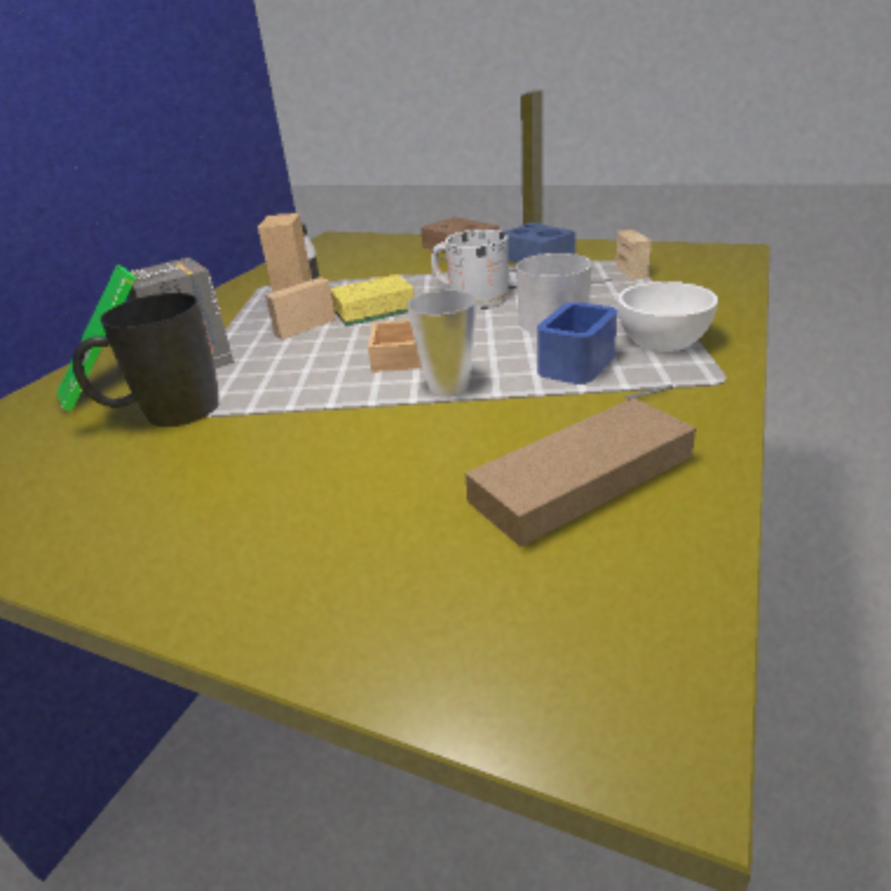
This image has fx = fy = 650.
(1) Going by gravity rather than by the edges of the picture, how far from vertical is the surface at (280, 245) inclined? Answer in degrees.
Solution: 0
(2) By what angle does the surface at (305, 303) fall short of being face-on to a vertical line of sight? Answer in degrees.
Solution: 89
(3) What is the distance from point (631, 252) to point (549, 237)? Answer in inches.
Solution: 5.4
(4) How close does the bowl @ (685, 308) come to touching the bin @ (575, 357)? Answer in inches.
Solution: 0.6
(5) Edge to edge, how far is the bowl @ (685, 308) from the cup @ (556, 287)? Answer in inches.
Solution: 1.6
